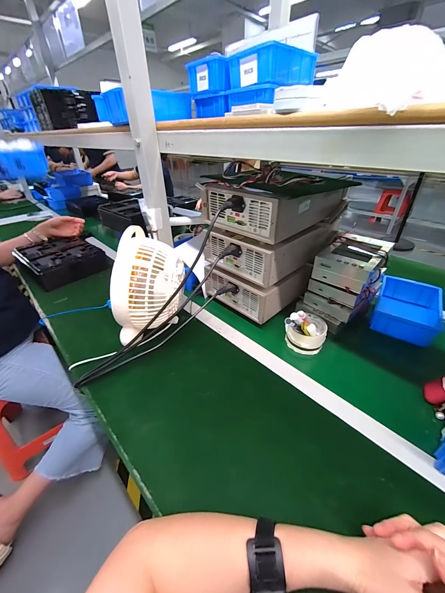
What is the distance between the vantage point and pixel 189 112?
641 mm

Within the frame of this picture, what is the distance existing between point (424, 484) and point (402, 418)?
17.2 centimetres

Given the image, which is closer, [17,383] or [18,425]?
[17,383]

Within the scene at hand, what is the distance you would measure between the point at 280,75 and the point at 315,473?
2.544 ft

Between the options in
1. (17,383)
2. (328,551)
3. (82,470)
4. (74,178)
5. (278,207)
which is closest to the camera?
(328,551)

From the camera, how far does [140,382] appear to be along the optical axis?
473 mm

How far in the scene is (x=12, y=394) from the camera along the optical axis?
780 millimetres

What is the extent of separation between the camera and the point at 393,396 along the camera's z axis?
52.4 cm

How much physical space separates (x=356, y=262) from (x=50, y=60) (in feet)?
8.385

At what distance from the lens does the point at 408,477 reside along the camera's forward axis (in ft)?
1.155

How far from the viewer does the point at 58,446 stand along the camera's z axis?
89.2cm

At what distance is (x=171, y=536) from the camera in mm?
264

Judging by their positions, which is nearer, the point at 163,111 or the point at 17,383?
the point at 163,111

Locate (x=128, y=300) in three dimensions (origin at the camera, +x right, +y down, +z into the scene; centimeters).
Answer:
(-19.1, 0.7, 48.6)

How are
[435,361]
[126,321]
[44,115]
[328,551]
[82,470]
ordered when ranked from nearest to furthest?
[328,551] → [126,321] → [435,361] → [82,470] → [44,115]

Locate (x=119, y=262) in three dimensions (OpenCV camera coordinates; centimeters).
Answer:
(-20.6, -6.8, 47.7)

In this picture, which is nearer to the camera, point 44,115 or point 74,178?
point 44,115

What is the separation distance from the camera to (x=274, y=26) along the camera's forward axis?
64.9 centimetres

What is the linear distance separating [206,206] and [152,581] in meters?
0.611

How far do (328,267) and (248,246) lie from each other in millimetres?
199

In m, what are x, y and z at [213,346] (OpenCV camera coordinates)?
(-0.022, 0.119, 0.566)

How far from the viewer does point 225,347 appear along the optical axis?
0.563 m

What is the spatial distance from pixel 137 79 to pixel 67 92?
1.039 meters
